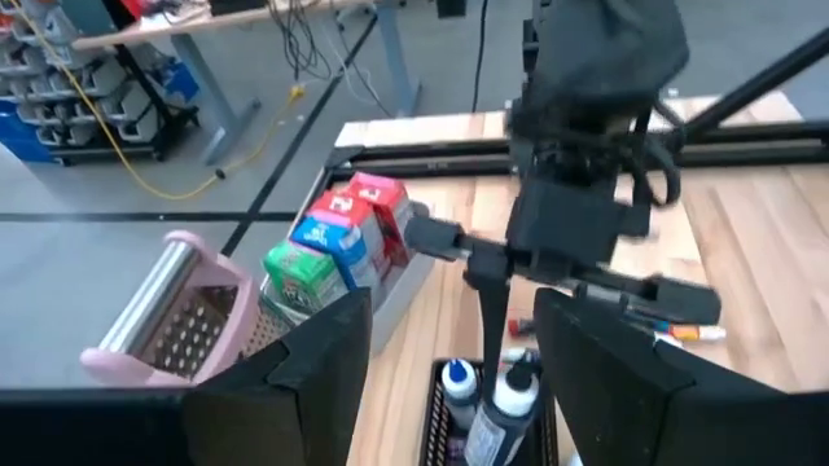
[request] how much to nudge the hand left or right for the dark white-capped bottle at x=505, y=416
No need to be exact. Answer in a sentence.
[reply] Centering the tool tip on the dark white-capped bottle at x=505, y=416 calls for a sideways translation of 54 millimeters right.
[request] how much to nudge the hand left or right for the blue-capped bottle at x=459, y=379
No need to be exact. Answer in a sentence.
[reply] Centering the tool tip on the blue-capped bottle at x=459, y=379 calls for a sideways translation of 23 millimeters right.
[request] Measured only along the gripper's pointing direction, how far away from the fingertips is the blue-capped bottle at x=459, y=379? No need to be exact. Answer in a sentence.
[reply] The blue-capped bottle at x=459, y=379 lies ahead of the gripper tips, along the gripper axis, by 189 millimeters.
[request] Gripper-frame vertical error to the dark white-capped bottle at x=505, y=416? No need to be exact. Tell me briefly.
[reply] You'd move 174 millimeters down.
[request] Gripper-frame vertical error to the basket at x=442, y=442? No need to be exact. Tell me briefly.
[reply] The gripper should go 260 millimeters down.
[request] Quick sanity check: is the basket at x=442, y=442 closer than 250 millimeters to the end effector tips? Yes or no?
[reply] No.
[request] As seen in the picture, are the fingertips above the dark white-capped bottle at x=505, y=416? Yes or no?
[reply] Yes.
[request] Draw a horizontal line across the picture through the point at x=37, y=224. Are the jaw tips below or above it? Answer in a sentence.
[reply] In the picture, the jaw tips are below the point at x=37, y=224.
